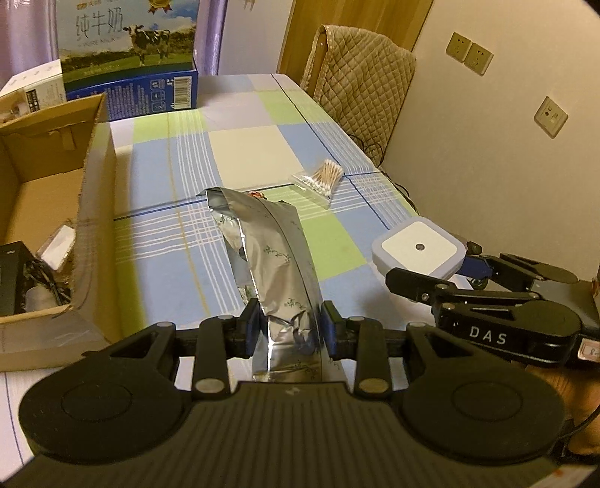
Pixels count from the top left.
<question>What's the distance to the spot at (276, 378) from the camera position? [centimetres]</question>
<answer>about 12.2 cm</answer>
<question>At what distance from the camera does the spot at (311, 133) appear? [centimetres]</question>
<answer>about 56.3 cm</answer>
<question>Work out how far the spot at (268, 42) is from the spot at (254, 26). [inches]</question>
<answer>about 7.0 in</answer>
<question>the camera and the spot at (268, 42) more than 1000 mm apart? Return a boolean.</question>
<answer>false</answer>
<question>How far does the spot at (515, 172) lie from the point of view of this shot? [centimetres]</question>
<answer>about 63.6 cm</answer>
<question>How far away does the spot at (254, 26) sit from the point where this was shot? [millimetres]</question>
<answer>about 806 mm</answer>
